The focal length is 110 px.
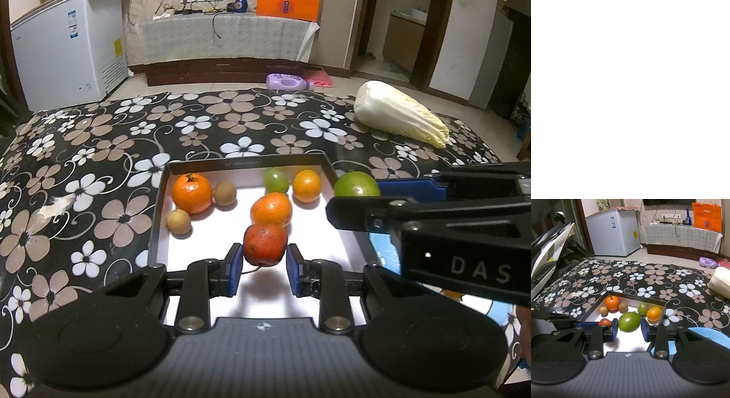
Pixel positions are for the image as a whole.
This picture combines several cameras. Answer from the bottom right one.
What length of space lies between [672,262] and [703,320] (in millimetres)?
1441

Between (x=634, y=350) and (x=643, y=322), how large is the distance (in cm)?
12.7

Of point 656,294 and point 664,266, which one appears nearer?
point 656,294

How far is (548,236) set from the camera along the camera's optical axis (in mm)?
781

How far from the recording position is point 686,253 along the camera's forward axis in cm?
146.5

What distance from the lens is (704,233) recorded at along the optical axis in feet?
3.628

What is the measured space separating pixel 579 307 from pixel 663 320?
0.271 meters

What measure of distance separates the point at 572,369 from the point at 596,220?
2209mm

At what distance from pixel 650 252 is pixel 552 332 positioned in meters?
1.961

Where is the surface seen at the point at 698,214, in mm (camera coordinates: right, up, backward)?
(907, 1100, -985)

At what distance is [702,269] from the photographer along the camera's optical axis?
125.7 centimetres

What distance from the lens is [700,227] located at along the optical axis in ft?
3.652

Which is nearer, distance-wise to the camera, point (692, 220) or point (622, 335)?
point (622, 335)

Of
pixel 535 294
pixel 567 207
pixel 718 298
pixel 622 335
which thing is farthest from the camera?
pixel 567 207

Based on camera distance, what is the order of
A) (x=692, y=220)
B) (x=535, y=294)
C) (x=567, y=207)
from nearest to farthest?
(x=535, y=294) → (x=692, y=220) → (x=567, y=207)

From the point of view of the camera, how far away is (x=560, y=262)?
1.052m

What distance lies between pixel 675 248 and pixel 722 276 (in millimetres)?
1507

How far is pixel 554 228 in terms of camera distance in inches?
32.29

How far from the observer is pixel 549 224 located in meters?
1.519

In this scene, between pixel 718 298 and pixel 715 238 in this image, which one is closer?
pixel 718 298

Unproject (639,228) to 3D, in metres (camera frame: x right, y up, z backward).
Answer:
(0.177, 1.378, -1.944)

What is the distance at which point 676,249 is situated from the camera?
152.0 cm

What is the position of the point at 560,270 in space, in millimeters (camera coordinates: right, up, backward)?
(-749, 296, -1037)
